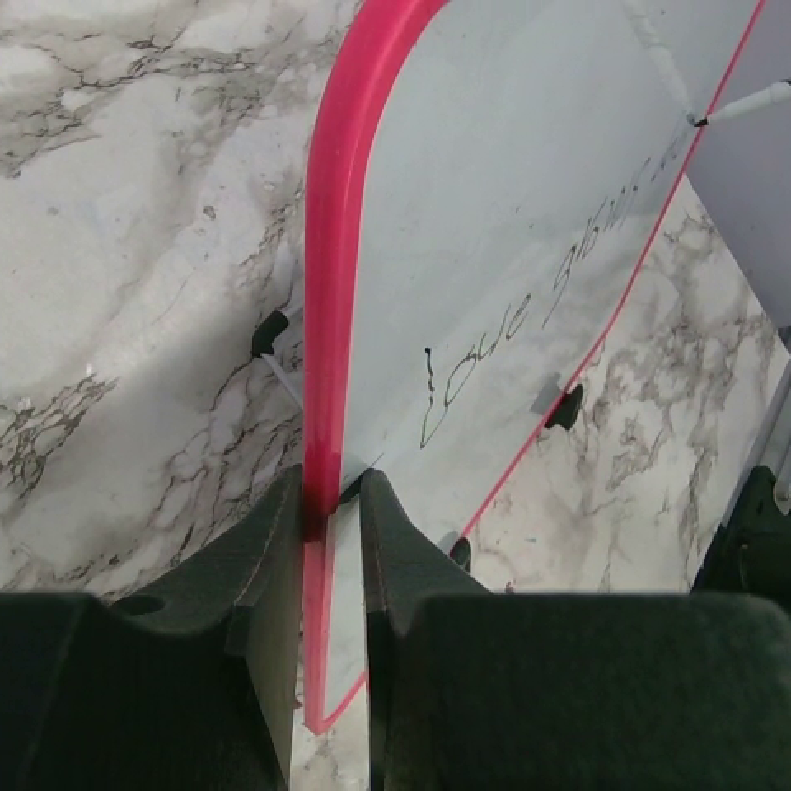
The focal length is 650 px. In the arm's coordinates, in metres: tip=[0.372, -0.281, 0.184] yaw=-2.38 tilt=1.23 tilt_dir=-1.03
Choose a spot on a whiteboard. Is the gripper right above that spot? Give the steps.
Whiteboard: pixel (516, 168)
Going straight down, the gripper lands at: (150, 538)
Offset right in the image ≈ 0.016 m
Offset up in the image ≈ 0.061 m
Image right, in the arm's axes = (cos(yaw), sin(yaw)) = (cos(-2.38), sin(-2.38)) = (-0.724, -0.690)
Image up, in the arm's axes = (-sin(yaw), cos(yaw)) = (0.690, -0.724)
Move = offset right * image right + offset up * image up = 0.016 * (-0.724, -0.690) + 0.061 * (0.690, -0.724) = (0.031, -0.055) m
Goal = tip + move = (0.372, -0.281) + (0.031, -0.055) = (0.403, -0.336) m
Length of the move = sqrt(0.031^2 + (-0.055)^2) = 0.063 m
Lined up (within 0.02 m)? 0.063 >= 0.02, so no
